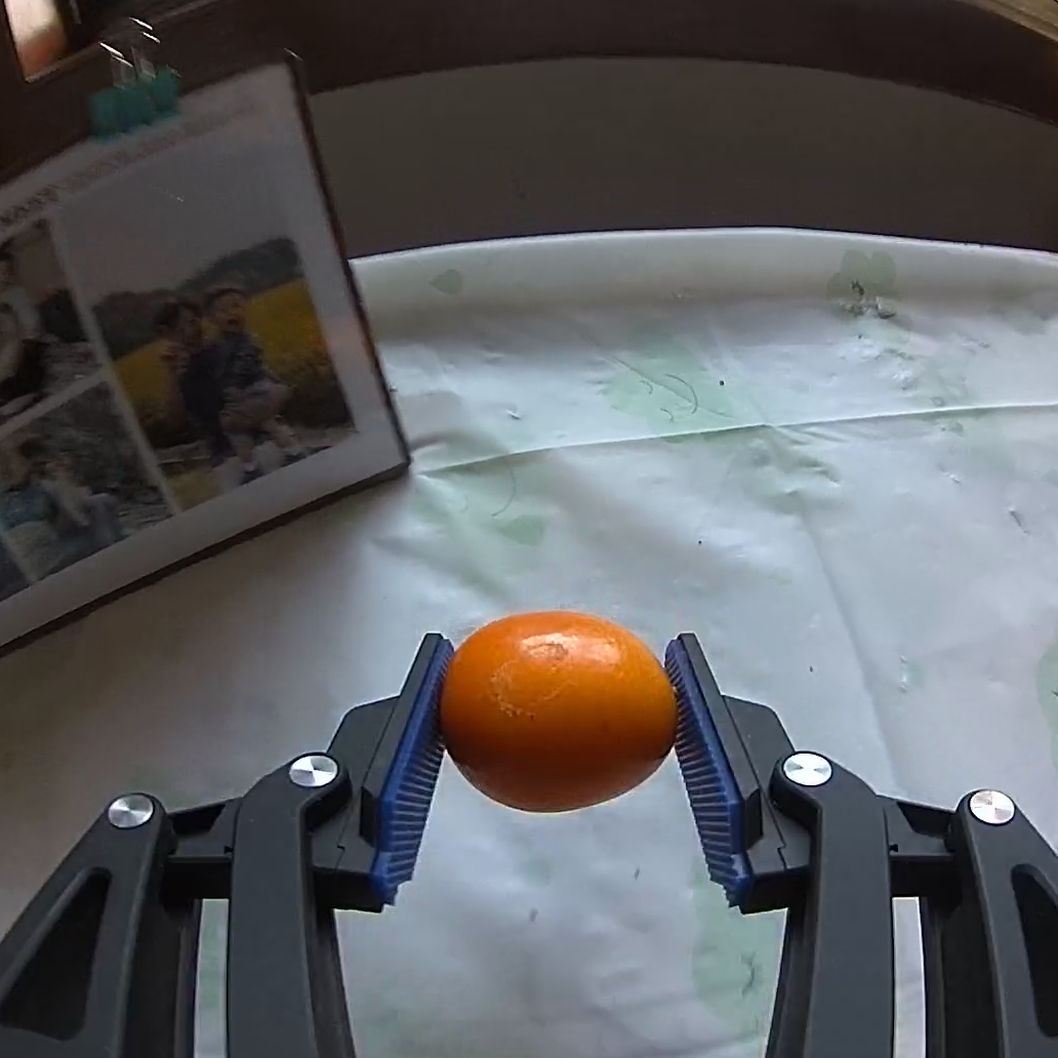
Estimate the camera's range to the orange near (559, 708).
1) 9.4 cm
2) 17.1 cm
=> 1
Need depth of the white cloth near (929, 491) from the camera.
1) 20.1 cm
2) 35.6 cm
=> 1
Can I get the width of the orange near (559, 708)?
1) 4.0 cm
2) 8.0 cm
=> 1
